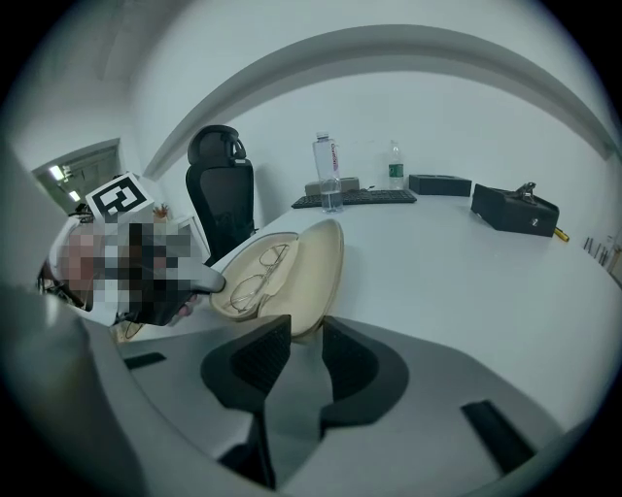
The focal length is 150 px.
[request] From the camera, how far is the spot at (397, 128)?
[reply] 48.9 centimeters
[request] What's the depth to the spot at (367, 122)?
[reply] 52.1 centimeters
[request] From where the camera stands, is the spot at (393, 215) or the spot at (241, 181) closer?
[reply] the spot at (393, 215)
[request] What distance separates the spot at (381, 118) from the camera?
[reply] 49.1 centimeters
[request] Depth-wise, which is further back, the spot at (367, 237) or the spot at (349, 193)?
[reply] the spot at (349, 193)
